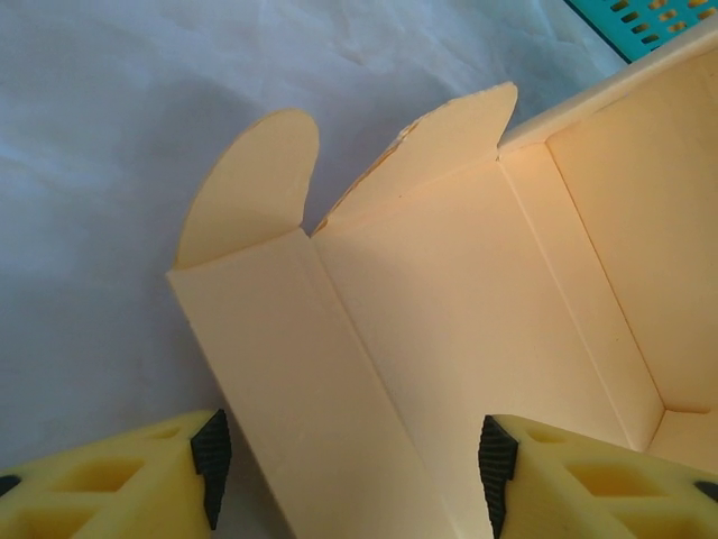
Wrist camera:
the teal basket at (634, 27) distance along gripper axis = 21.8 cm
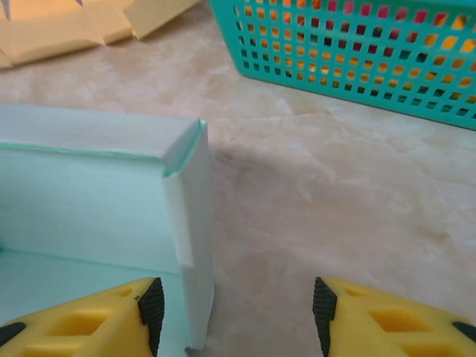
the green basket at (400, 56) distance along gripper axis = 15.0 cm
